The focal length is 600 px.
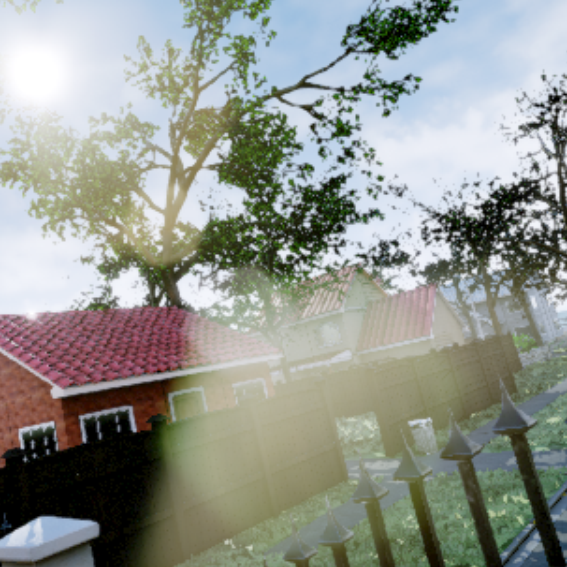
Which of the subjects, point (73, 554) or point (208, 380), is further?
point (208, 380)

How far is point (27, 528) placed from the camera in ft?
10.2

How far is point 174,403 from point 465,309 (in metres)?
52.2

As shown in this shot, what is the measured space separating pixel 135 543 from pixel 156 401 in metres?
9.55

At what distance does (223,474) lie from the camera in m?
12.1

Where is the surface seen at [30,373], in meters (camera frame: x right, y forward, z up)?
(-7.75, 17.35, -2.74)

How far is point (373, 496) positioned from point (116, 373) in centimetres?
1678

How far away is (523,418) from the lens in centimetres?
176

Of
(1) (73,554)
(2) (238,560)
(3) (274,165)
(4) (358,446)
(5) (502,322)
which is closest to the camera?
(1) (73,554)

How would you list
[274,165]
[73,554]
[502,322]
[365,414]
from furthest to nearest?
[502,322]
[274,165]
[365,414]
[73,554]

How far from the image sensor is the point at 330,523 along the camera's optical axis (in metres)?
2.11

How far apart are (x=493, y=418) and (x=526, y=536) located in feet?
42.0

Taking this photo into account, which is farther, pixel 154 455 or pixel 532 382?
pixel 532 382

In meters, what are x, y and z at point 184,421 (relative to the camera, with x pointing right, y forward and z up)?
(-2.01, 11.62, -2.70)

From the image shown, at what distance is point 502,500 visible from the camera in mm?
11672

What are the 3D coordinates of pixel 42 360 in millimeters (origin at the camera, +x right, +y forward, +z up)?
(-7447, 17464, -2351)

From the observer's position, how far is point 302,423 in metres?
14.7

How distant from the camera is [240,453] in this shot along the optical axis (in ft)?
41.6

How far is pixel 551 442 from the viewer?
16.2 m

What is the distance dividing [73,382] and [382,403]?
29.2 ft

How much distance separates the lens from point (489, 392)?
25.3 m

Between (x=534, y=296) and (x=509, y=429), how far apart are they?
76577 millimetres

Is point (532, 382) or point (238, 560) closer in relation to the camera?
point (238, 560)
